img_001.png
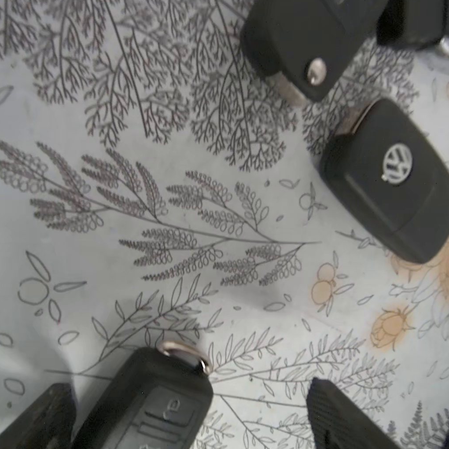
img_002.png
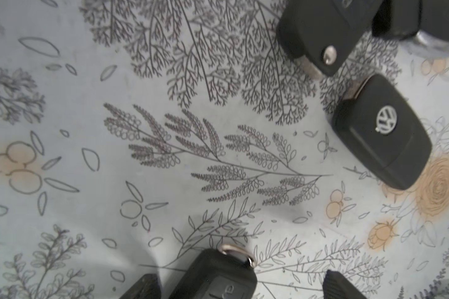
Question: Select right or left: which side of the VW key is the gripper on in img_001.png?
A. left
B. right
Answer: A

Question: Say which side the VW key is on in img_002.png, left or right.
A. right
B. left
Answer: A

